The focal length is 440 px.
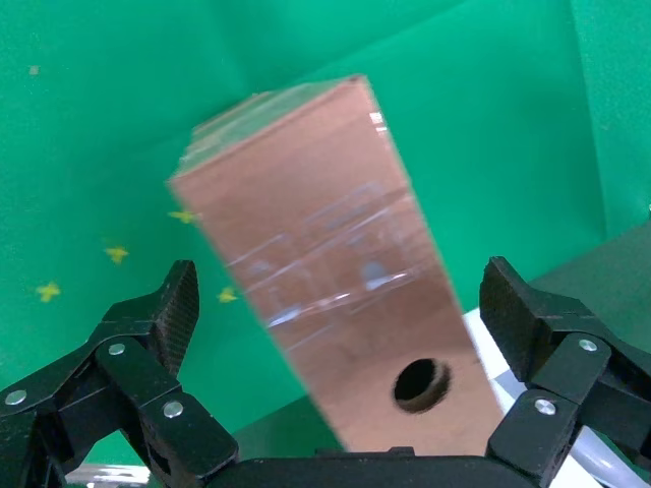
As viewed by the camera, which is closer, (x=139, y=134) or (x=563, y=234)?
(x=139, y=134)

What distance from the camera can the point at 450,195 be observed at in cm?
39.4

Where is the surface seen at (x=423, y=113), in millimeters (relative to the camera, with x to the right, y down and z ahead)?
(78, -105, 360)

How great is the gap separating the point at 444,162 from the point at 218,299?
0.225 metres

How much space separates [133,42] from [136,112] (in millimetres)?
45

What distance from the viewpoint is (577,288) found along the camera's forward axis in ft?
1.581

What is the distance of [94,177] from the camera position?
0.314 m

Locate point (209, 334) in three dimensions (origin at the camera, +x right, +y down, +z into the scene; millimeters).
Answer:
(-103, 80, 386)

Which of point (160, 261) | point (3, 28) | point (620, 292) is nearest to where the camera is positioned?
point (3, 28)

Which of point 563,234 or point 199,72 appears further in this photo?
point 563,234

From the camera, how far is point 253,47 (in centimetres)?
31.0

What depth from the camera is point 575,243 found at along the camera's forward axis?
454 mm

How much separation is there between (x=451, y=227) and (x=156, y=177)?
256mm

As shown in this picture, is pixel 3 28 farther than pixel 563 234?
No

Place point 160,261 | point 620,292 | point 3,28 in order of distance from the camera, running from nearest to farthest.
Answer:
point 3,28
point 160,261
point 620,292

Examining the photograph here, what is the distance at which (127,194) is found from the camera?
1.063ft

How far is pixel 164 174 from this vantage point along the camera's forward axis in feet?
1.068

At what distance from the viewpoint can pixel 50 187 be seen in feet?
1.013

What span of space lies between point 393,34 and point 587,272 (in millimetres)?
329

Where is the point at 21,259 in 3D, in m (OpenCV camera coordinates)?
(-0.228, 0.012, 0.321)

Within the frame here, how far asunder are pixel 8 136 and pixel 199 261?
0.515 ft

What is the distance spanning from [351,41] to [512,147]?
6.75 inches

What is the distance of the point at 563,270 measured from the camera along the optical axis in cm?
46.5
